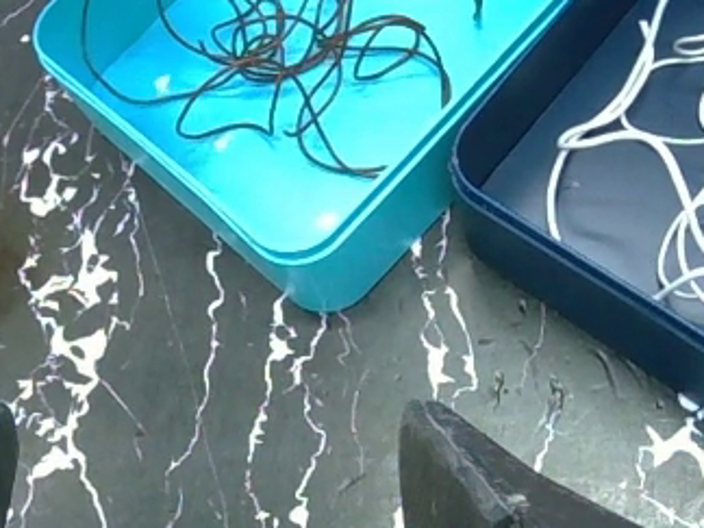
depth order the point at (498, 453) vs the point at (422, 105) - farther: point at (422, 105)
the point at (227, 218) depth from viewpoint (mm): 357
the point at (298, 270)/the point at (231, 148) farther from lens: point at (231, 148)
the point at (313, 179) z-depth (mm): 417
